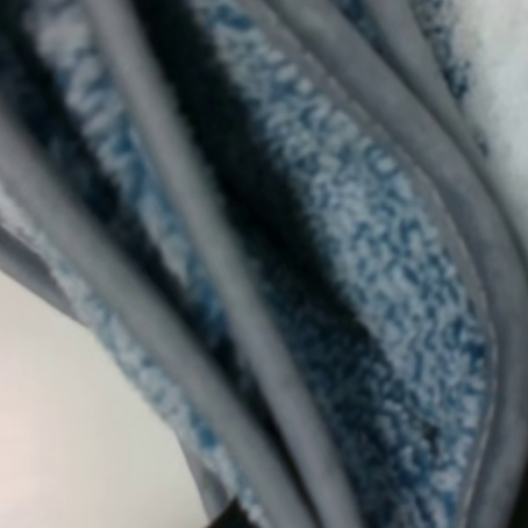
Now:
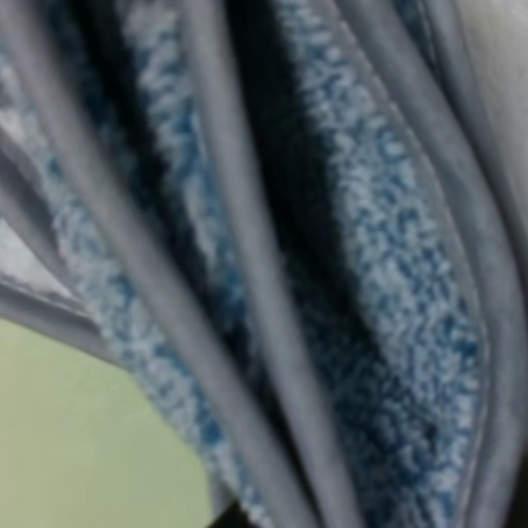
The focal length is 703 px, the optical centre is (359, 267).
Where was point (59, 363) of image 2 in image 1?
out of view
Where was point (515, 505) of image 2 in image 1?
on the gripper
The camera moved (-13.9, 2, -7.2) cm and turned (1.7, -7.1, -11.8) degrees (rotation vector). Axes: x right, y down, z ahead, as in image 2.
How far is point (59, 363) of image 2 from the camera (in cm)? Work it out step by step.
In image 1: out of view, so can't triangulate
Depth by eye ≈ 22.2 cm
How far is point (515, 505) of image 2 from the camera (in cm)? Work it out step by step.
In image 1: it moves with the camera, so can't triangulate
Depth by eye ≈ 8.5 cm
